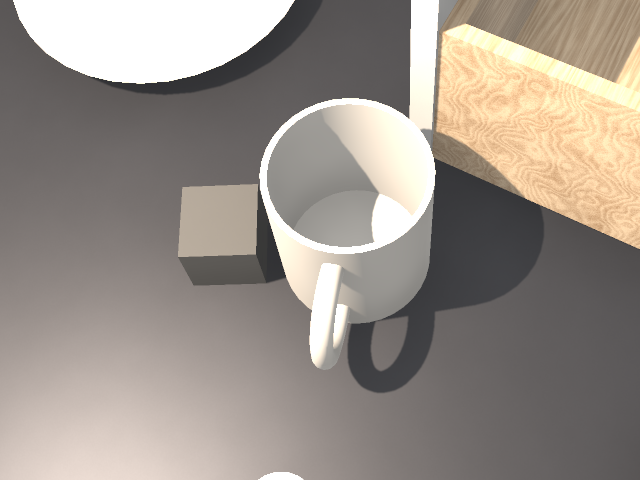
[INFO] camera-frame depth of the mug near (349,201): 48.3 centimetres.
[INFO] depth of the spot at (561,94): 37.8 centimetres.
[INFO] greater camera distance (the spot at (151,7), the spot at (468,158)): The spot at (151,7).
